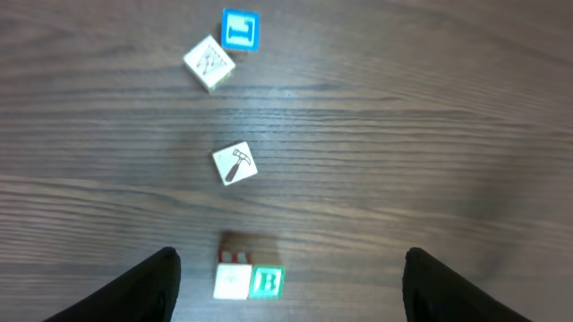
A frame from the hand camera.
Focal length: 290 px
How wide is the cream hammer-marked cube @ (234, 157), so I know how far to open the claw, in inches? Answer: 1.2
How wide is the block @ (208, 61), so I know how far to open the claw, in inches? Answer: 1.2
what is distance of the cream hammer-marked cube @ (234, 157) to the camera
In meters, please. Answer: 0.242
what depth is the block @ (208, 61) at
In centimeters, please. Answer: 23.0
